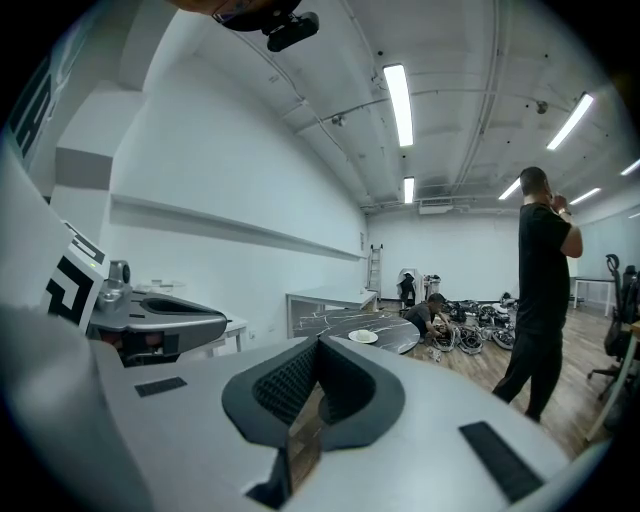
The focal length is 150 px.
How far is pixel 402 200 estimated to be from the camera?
416.7 cm

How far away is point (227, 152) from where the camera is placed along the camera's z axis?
105.3cm

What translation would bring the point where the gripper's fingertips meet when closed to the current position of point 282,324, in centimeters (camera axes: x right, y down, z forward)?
(-50.1, 80.4, 173.6)

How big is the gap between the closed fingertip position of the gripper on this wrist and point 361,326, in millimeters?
915

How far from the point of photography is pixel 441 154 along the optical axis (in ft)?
7.61

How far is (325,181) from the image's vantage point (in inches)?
104.59

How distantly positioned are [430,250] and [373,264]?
6.380ft

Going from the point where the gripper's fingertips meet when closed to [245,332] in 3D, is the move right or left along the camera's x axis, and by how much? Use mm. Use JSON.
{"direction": "left", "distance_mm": 447}

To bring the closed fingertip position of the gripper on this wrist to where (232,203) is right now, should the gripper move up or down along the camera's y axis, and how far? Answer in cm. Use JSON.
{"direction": "up", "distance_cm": 52.6}

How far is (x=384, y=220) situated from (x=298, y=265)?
162.81 inches

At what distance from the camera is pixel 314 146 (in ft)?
7.48

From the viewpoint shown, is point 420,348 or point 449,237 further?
point 449,237

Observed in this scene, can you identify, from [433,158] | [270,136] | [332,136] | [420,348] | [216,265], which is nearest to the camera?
[216,265]

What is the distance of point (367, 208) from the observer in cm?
473.6

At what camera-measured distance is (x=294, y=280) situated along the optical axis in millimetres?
2087

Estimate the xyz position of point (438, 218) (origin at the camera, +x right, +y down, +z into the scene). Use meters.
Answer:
(3.798, -1.307, 4.109)

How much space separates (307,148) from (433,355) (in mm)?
3485

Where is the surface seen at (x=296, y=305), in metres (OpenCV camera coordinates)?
(-0.359, 0.673, 2.100)

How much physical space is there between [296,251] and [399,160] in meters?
2.94

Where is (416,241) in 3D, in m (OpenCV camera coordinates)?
(3.100, -0.562, 4.450)

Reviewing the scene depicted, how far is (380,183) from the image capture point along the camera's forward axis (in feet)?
11.77

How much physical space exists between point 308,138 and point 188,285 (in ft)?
8.52

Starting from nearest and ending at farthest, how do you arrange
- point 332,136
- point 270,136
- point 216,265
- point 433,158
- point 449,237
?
1. point 216,265
2. point 270,136
3. point 332,136
4. point 433,158
5. point 449,237

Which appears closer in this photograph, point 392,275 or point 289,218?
point 289,218

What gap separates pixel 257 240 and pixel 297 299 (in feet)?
2.83

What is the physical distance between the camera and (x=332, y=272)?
3.10 meters

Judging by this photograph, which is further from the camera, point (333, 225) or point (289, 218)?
point (333, 225)
